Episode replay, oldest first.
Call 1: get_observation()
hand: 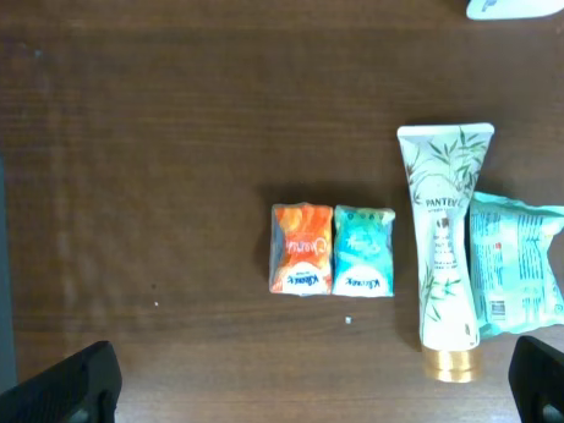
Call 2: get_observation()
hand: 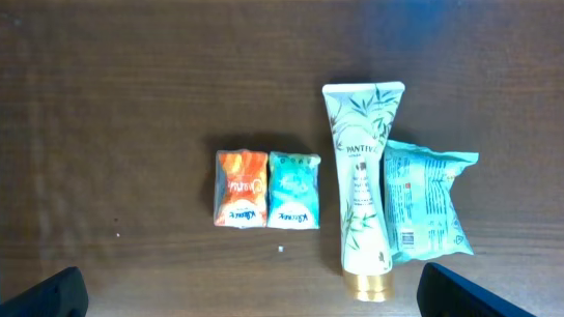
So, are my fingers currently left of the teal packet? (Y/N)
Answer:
Y
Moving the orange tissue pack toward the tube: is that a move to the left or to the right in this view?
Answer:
right
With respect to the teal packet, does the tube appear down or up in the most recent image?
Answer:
up
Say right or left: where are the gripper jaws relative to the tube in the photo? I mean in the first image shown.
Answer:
left
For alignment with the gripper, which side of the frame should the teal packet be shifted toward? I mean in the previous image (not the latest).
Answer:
left
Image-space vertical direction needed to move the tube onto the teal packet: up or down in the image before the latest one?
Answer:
down
